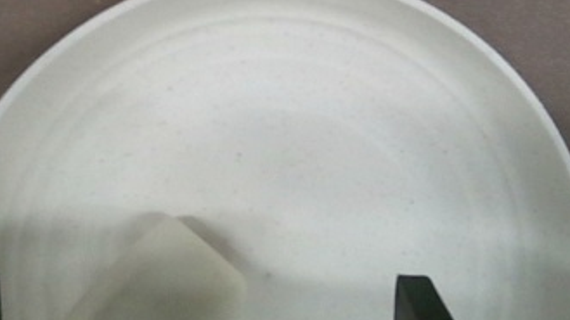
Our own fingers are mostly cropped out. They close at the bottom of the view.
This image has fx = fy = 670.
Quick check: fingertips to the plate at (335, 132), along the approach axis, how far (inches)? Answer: 2.1
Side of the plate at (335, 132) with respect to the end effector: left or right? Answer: right
